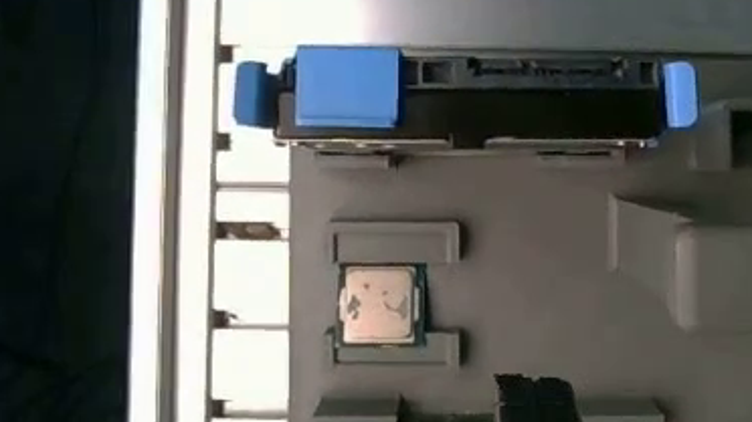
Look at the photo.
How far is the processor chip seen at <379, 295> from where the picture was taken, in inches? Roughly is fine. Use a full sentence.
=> From where the picture was taken, the processor chip seen at <379, 295> is about 14 in away.
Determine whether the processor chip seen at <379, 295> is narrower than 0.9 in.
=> no
